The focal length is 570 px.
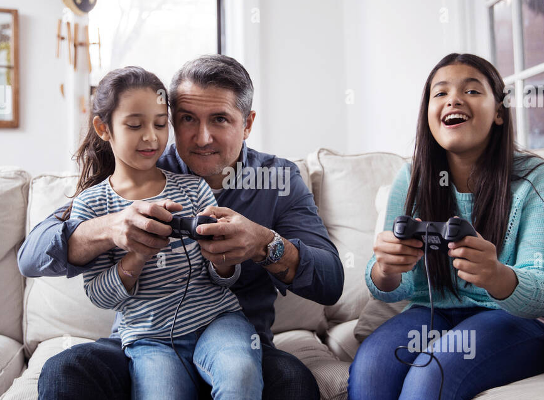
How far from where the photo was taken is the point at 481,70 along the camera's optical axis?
1369 millimetres

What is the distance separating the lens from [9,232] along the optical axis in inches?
64.2

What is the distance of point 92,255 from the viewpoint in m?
1.16

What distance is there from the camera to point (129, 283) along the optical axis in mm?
1144

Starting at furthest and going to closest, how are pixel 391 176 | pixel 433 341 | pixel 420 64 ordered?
pixel 420 64
pixel 391 176
pixel 433 341

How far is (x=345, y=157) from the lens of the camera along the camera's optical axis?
1.88m

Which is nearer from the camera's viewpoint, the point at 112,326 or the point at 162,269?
the point at 162,269

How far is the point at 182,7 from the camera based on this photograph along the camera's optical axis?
4028mm

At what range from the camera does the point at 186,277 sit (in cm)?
121

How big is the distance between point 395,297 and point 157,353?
0.55 m

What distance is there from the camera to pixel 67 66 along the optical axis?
3.56m

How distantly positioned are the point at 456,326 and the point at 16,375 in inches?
41.7

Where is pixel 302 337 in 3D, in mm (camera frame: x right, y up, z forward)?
(82, -375, 1548)

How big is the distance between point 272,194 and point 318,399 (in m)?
0.52

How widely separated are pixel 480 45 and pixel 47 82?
252 centimetres

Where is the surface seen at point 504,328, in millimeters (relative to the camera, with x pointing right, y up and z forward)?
(463, -257, 1142)

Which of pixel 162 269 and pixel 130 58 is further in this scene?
pixel 130 58

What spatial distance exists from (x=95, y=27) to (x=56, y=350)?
282 cm

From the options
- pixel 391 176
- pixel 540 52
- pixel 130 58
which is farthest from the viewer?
pixel 130 58

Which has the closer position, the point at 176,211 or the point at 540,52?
the point at 176,211

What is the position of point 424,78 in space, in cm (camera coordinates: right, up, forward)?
(81, 65, 307)

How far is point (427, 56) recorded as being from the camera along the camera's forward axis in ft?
10.1

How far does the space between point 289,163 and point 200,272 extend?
47 centimetres
